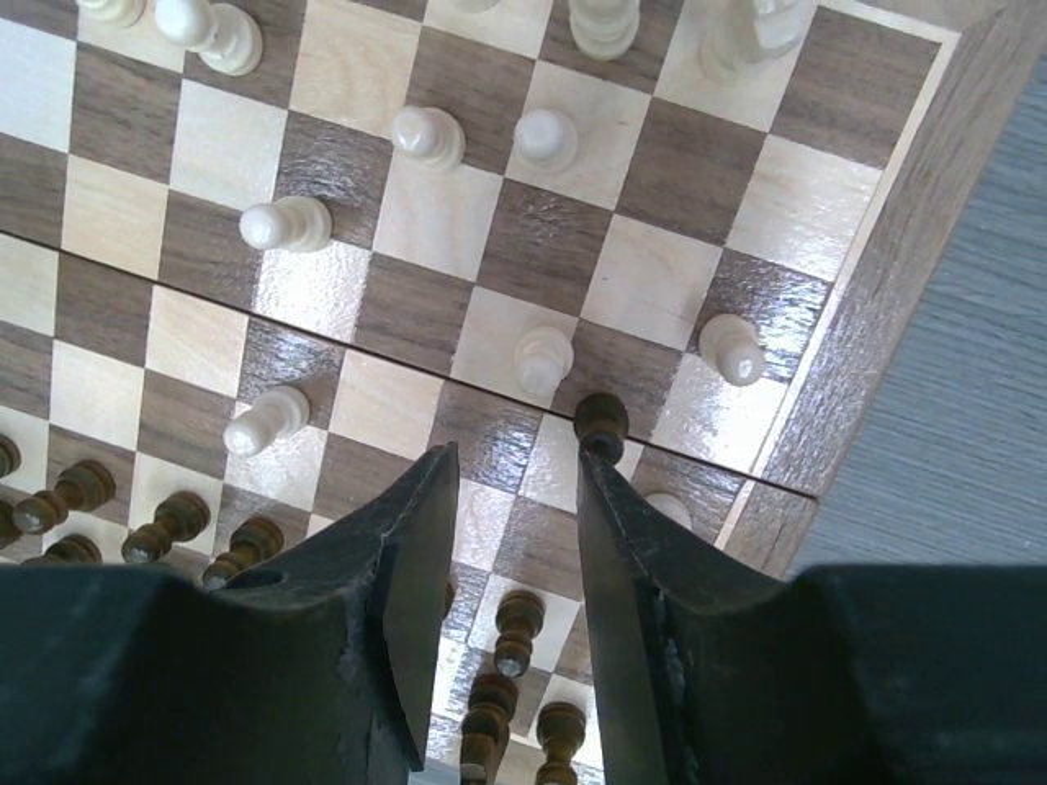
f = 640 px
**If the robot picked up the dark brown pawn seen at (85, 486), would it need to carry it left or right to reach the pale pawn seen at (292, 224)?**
Right

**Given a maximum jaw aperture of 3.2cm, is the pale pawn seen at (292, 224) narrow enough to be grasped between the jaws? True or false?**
True

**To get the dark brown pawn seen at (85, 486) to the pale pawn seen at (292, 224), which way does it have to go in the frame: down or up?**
Up

